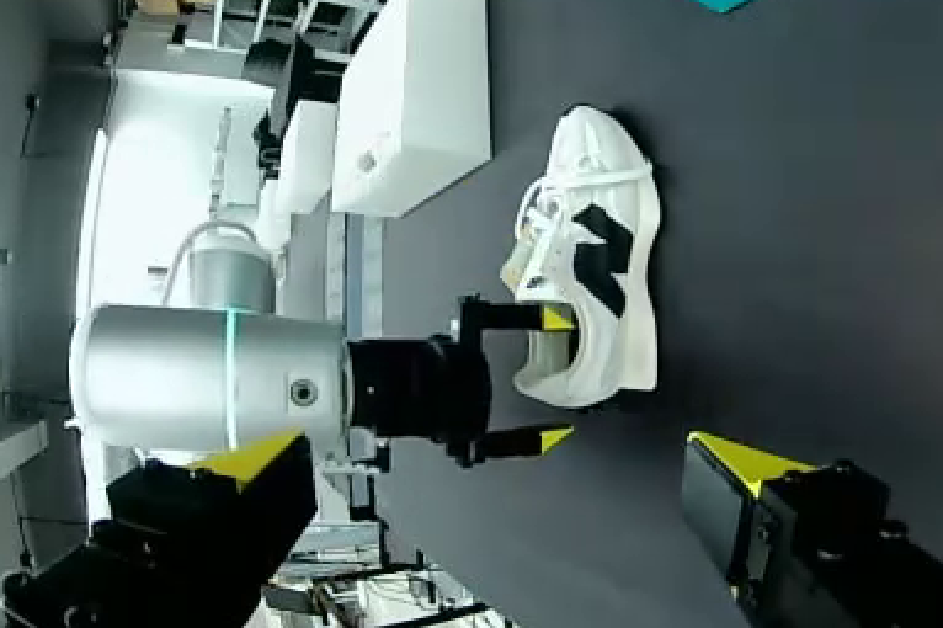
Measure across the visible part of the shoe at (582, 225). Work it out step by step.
Real span ~ 27.9 cm
Edge pixels: (577, 407), (586, 107)
Apparent span = sqrt((586 - 577)**2 + (407 - 107)**2) = 300 px
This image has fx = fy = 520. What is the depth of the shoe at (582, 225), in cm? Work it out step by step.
Distance from the camera = focal length * real span / apparent span = 520 * 27.9 / 300 = 48.4 cm
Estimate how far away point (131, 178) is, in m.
3.97
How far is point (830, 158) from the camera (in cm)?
31.5
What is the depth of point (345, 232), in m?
1.48
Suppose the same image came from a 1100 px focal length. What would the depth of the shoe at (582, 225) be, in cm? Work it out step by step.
Distance from the camera = focal length * real span / apparent span = 1100 * 27.9 / 300 = 102.3 cm
